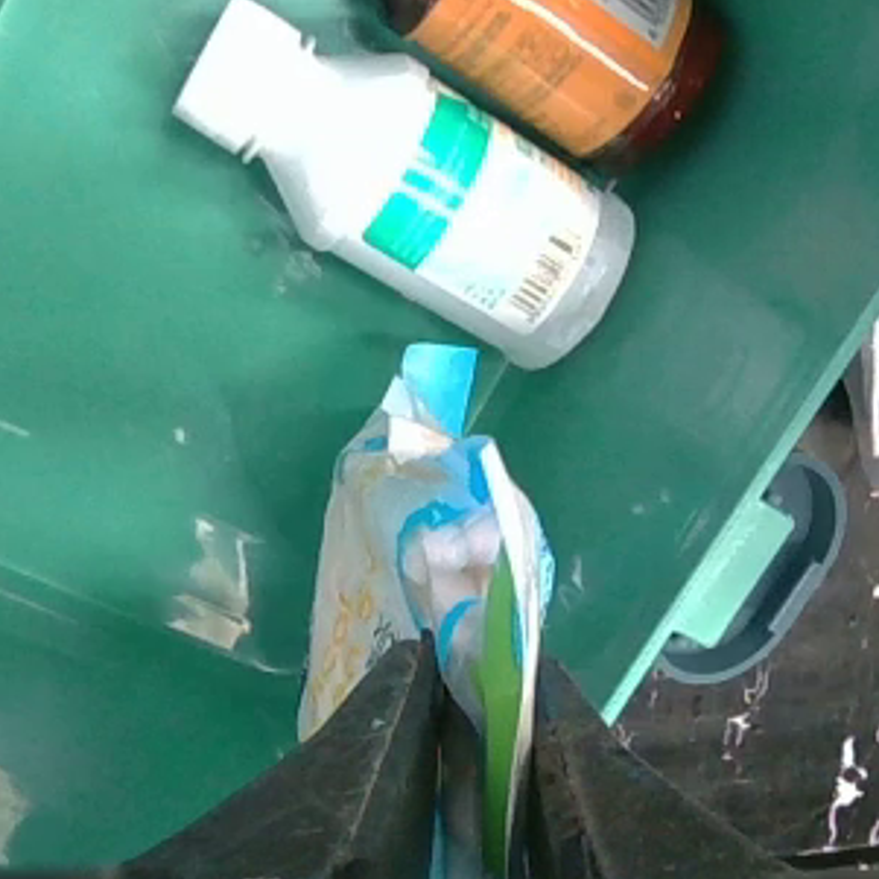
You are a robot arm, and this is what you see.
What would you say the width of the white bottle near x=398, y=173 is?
1.6 inches.
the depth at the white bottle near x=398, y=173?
9.1 inches.
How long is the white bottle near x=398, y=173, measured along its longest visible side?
3.9 inches.
